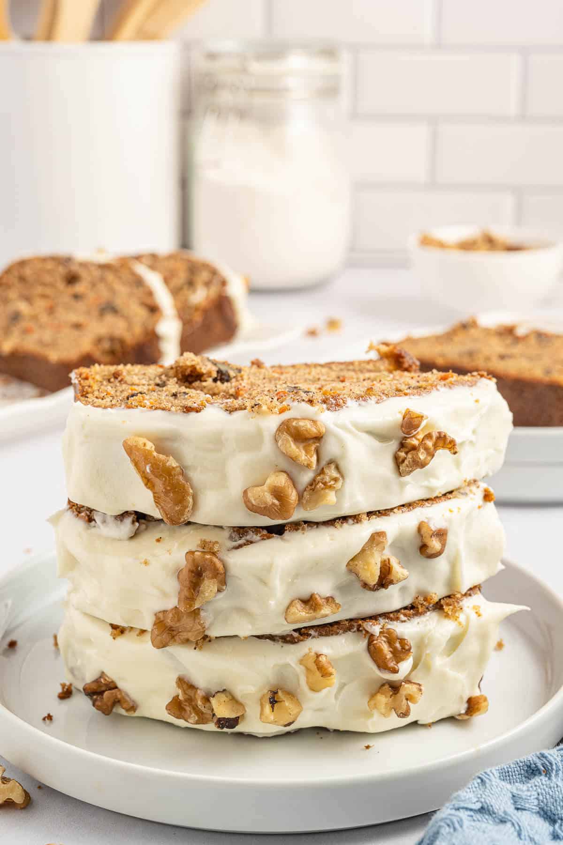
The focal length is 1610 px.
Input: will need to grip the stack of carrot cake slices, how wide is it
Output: 4.5 inches
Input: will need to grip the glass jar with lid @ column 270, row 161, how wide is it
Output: 3.7 inches
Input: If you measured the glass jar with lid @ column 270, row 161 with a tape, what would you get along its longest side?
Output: 5.9 inches
